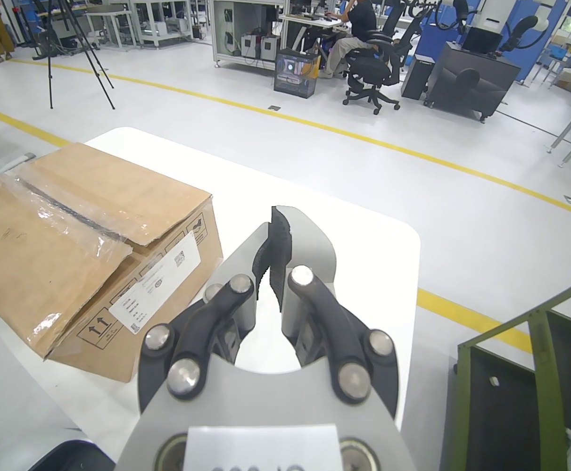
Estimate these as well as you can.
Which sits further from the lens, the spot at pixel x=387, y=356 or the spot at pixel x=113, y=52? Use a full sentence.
In terms of distance to the camera, between the spot at pixel x=113, y=52 and the spot at pixel x=387, y=356 the larger belongs to the spot at pixel x=113, y=52.
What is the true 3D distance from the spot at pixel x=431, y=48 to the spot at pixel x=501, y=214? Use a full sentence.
Taking depth into account, the spot at pixel x=431, y=48 and the spot at pixel x=501, y=214 are 9.4 ft apart.
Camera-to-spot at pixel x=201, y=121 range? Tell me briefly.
The depth of the spot at pixel x=201, y=121 is 6.7 ft.
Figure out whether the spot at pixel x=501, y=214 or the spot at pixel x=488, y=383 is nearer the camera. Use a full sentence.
Comparing how far the spot at pixel x=488, y=383 and the spot at pixel x=501, y=214 are from the camera, the nearer is the spot at pixel x=488, y=383.
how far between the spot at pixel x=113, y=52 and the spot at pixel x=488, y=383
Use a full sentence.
The Euclidean distance from the spot at pixel x=113, y=52 to the spot at pixel x=488, y=383 measures 19.5 ft.
